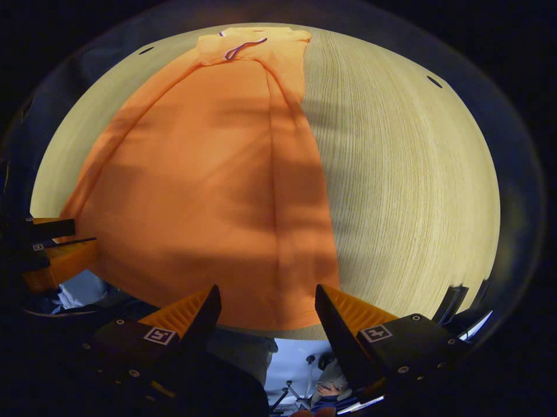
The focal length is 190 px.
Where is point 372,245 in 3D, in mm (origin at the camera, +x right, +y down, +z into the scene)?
(81, 35, 142)

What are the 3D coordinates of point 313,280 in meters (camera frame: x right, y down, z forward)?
(0.029, 0.066, 0.139)

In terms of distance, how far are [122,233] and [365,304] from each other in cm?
21.6

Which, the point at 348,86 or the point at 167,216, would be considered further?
the point at 348,86

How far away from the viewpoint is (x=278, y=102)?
16.2 centimetres

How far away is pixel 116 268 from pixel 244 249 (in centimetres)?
14.0

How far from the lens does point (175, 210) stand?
14.1 centimetres

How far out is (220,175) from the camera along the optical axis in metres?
0.15

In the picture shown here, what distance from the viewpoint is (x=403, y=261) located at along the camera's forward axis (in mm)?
141

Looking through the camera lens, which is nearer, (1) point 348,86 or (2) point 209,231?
(2) point 209,231

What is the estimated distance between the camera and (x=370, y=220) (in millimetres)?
146

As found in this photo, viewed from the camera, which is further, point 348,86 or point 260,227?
point 348,86

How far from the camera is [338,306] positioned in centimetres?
10.2

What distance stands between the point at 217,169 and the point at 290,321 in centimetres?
16.1

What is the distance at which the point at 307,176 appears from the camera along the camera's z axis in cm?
15.1

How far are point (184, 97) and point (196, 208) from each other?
0.15 metres

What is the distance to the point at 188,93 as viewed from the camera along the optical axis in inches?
6.13

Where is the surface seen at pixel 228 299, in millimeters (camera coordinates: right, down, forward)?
(-40, 86, 134)

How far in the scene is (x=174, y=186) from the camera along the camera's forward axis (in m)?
0.14

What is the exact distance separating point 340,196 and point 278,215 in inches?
2.14

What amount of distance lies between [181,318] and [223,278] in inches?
2.22
